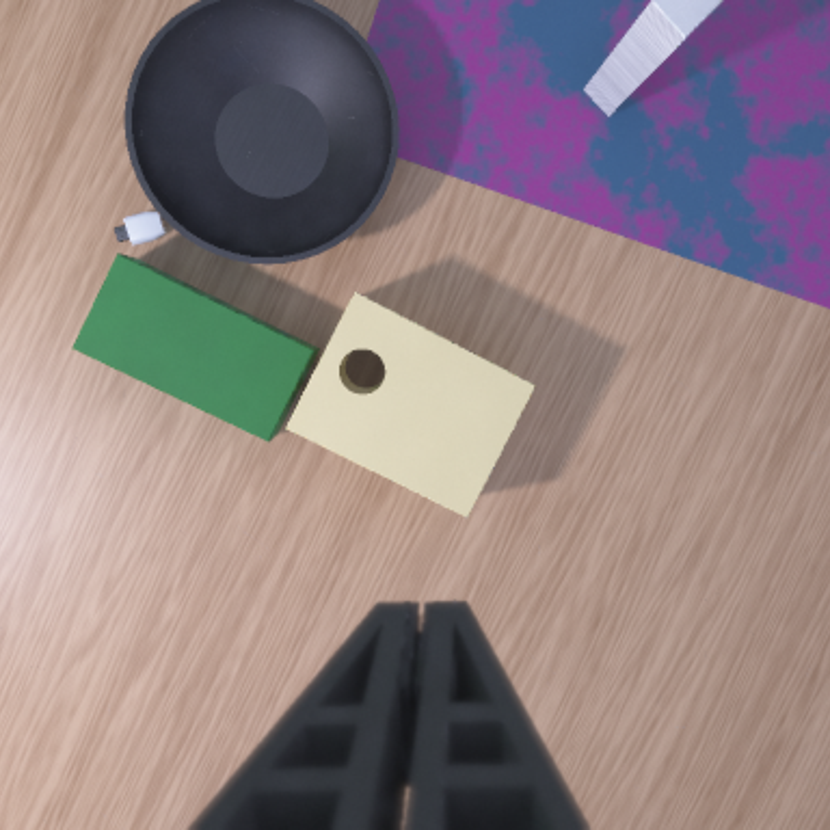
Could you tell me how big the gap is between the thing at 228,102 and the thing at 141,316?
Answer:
2.1 centimeters
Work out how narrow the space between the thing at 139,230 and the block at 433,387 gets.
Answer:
10.6 centimeters
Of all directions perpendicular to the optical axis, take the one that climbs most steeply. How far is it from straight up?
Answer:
85 deg
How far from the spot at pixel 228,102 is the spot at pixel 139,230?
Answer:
8.2 centimeters
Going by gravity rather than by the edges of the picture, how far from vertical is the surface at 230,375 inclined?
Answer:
90 deg
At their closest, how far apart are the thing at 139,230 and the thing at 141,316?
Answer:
0.7 centimeters
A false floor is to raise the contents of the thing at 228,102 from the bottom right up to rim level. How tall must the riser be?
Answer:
3.1 centimeters
